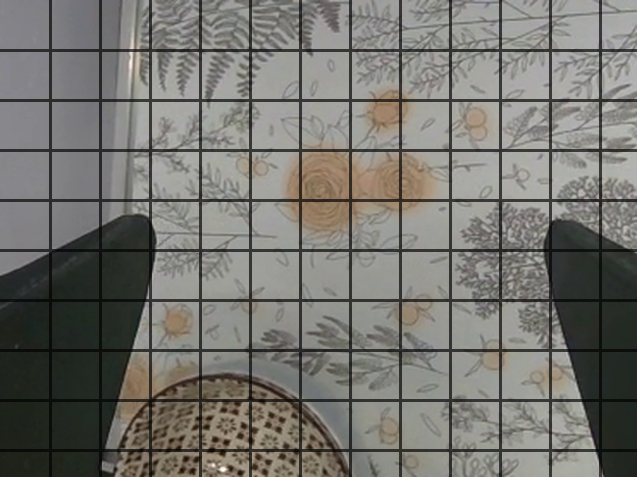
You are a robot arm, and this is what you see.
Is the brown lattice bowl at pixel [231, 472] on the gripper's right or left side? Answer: My answer: left.
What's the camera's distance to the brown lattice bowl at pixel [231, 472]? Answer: I'd say 30.4 centimetres.
